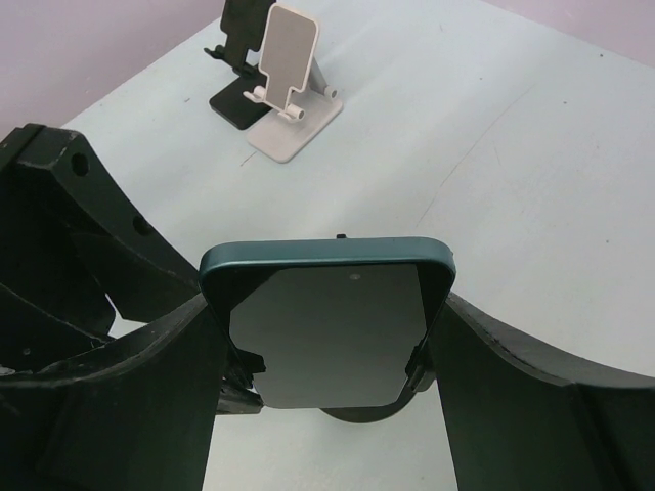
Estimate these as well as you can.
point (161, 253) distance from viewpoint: 17 cm
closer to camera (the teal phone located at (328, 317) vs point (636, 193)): the teal phone located at (328, 317)
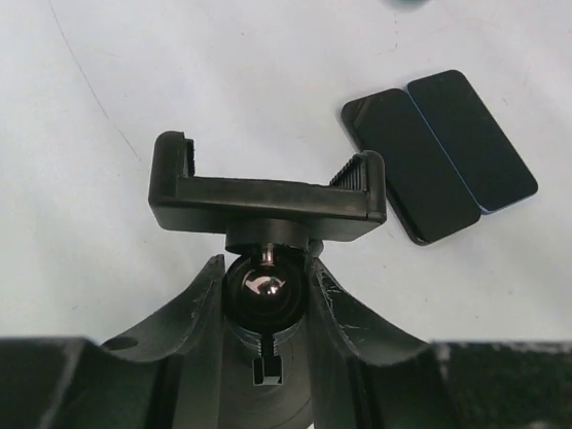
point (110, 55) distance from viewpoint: 36 cm
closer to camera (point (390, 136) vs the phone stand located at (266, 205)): the phone stand located at (266, 205)
